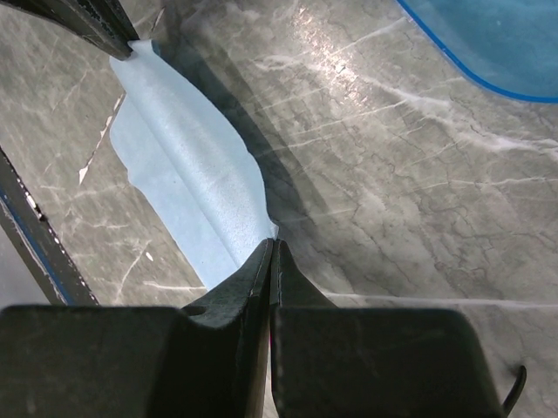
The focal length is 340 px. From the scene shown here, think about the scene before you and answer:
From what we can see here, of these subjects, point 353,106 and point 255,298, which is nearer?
point 255,298

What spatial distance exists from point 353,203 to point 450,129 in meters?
0.047

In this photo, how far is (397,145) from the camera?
0.417 feet

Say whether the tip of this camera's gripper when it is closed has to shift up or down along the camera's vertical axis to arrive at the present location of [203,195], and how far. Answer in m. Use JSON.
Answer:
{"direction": "up", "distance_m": 0.024}

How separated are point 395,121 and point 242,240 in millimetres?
83

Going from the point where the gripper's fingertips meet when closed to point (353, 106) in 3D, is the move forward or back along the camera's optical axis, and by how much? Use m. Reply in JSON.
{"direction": "back", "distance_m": 0.018}

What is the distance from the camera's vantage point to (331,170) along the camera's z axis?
5.74 inches

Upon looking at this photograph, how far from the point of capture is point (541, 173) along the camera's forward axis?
0.346 feet

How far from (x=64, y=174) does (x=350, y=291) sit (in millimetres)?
261

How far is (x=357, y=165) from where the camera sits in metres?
0.139

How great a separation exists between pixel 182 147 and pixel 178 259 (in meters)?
0.102

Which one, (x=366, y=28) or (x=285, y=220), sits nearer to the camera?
(x=366, y=28)

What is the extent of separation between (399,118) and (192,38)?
4.21 inches

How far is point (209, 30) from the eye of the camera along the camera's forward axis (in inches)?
6.16

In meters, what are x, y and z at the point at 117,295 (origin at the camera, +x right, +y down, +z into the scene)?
(-0.153, 0.081, 0.309)

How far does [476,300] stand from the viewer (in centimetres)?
13.0

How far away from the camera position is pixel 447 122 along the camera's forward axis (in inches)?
4.54

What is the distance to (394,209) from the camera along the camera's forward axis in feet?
0.447

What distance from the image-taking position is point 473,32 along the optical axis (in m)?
0.103

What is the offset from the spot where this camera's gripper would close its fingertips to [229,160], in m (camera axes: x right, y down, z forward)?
(-0.019, -0.039, 0.003)

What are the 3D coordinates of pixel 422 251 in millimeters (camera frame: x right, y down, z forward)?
(54, 18, 136)

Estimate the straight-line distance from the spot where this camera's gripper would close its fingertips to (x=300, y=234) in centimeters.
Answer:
2.2

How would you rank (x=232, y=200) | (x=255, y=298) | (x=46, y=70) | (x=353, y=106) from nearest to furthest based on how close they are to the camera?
(x=255, y=298) < (x=353, y=106) < (x=232, y=200) < (x=46, y=70)

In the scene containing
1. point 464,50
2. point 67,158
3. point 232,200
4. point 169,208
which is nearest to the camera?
point 464,50

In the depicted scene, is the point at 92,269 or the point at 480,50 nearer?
the point at 480,50

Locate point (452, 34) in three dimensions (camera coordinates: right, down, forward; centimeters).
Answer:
(5.2, -5.4, 10.6)
